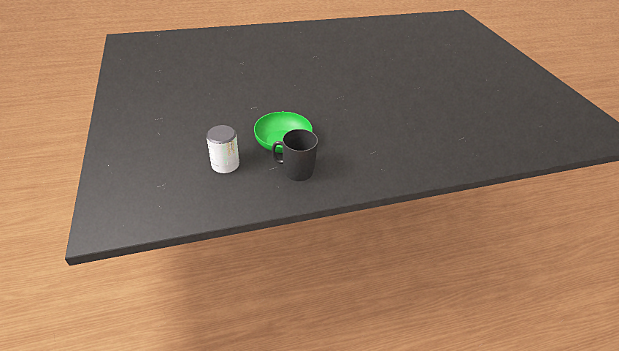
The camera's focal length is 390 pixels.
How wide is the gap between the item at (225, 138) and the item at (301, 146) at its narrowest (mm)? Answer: 89 millimetres
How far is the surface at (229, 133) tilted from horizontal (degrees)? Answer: 1 degree
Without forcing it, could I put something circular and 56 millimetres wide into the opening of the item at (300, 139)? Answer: yes
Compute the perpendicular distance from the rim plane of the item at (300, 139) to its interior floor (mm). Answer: 101 millimetres
